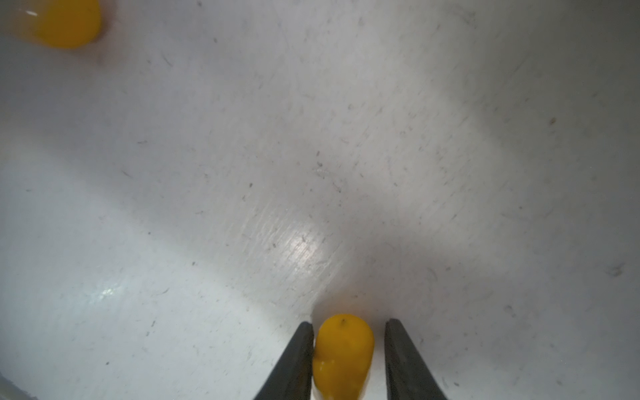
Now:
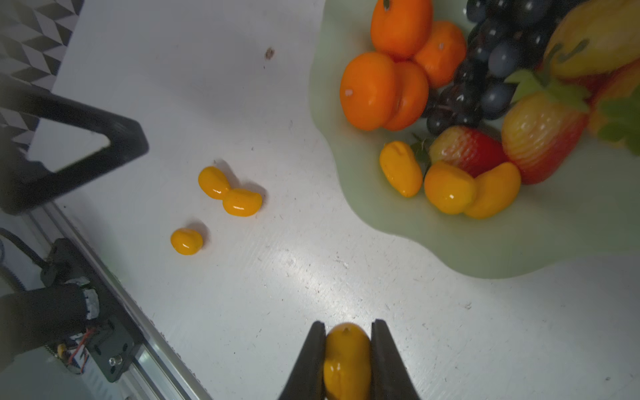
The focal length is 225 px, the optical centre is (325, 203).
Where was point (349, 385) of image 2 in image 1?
moved
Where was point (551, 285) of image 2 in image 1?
out of view
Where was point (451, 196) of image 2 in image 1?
out of view
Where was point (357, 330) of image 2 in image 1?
on the gripper
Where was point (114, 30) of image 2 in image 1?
out of view
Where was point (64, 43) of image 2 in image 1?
out of view
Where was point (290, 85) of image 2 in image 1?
out of view
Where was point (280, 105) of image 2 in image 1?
out of view
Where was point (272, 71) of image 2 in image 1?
out of view
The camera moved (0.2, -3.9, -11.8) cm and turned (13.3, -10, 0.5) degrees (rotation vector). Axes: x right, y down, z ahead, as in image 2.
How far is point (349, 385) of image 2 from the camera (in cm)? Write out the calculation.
Same point in image 1: it moved, so can't triangulate
Estimated depth ≈ 6.9 cm
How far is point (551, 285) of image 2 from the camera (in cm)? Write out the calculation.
Same point in image 1: out of view, so can't triangulate
Estimated depth ≈ 15.4 cm
